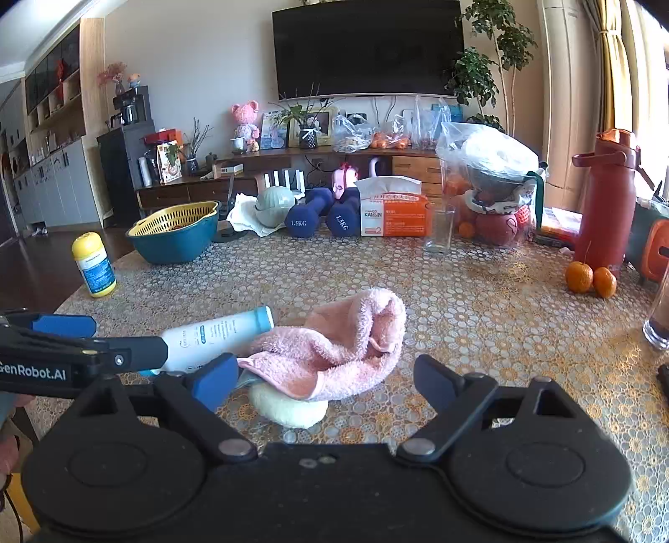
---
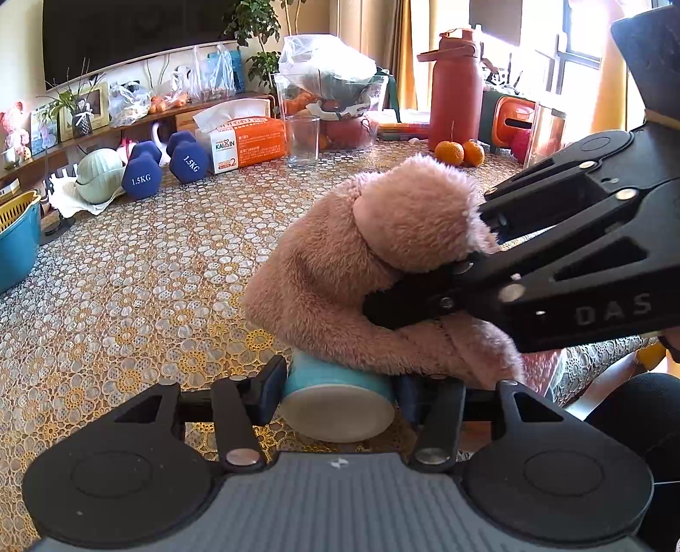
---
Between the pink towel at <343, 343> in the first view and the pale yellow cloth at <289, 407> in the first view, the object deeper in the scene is the pink towel.
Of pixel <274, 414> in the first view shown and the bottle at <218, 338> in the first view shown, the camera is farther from the bottle at <218, 338> in the first view shown.
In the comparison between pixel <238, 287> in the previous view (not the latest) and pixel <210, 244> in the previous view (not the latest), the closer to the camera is pixel <238, 287> in the previous view (not the latest).
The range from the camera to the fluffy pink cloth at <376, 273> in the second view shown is 105 millimeters.
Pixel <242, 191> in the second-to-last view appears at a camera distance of 1917 millimeters.
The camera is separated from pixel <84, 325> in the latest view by 208 millimeters.
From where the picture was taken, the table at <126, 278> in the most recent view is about 260 millimeters away.
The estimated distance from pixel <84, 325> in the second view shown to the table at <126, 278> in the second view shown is 67 millimeters.
